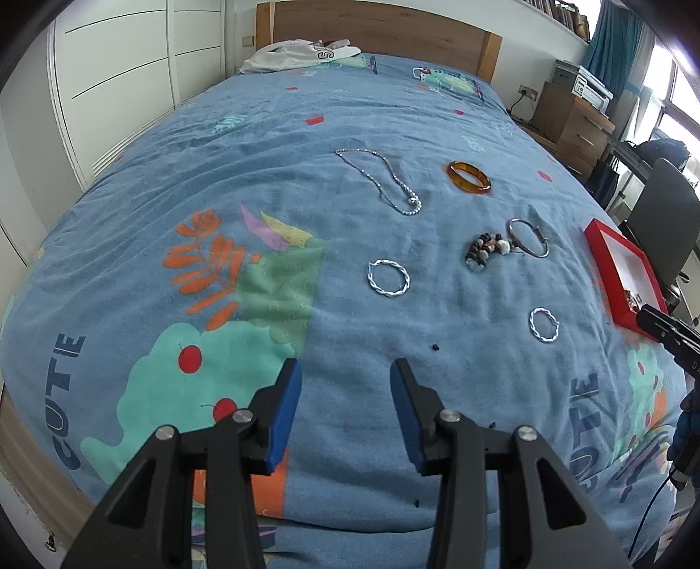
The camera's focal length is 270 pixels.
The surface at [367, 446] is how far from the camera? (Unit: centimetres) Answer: Approximately 16.0 cm.
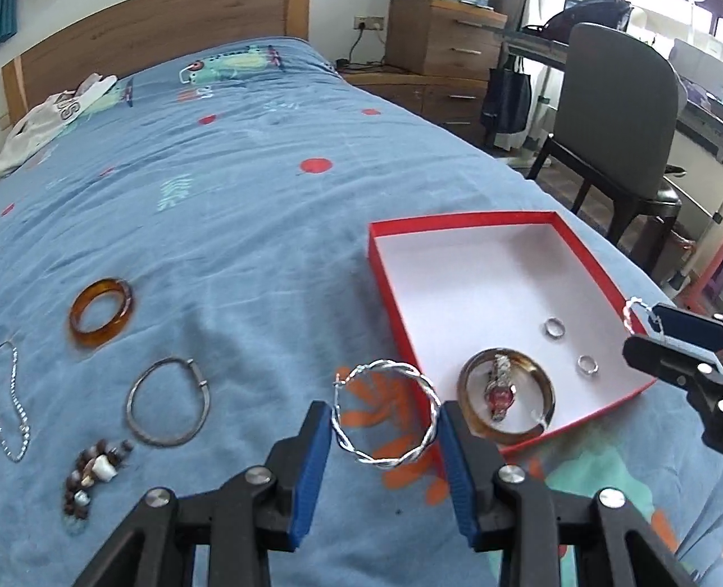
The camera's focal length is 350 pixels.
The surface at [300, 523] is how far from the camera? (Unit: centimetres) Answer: Approximately 7.0 cm.
